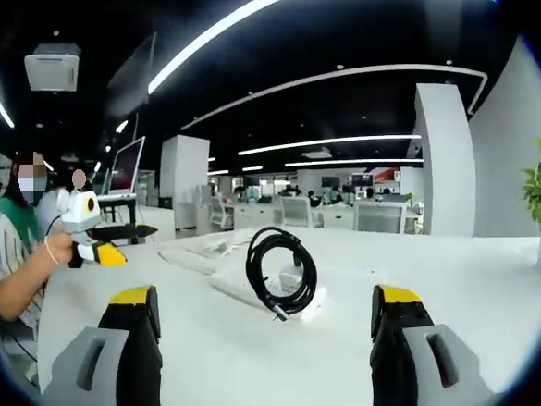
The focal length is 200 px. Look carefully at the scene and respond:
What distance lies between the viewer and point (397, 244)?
645 mm

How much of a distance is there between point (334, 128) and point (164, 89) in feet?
11.622

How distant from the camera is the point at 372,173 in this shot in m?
4.642

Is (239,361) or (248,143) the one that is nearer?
(239,361)

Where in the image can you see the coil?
[283, 270]

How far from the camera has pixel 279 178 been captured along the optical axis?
5044 mm

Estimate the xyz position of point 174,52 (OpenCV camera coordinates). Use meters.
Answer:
(-1.196, -1.915, 1.690)

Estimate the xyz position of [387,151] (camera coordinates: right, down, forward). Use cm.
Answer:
(309.6, -136.8, 435.7)

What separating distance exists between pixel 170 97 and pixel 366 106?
3595 mm

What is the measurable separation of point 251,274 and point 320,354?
0.129 meters

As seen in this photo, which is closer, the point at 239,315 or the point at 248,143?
the point at 239,315

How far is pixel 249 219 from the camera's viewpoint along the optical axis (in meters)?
3.070

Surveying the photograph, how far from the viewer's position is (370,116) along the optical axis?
10.381 feet

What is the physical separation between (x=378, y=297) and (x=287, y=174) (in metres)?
5.036

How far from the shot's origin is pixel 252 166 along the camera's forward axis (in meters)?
5.104

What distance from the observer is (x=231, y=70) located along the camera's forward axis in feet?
7.705

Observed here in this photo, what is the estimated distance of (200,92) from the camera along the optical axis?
287.7 cm

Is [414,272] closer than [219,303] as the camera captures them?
No
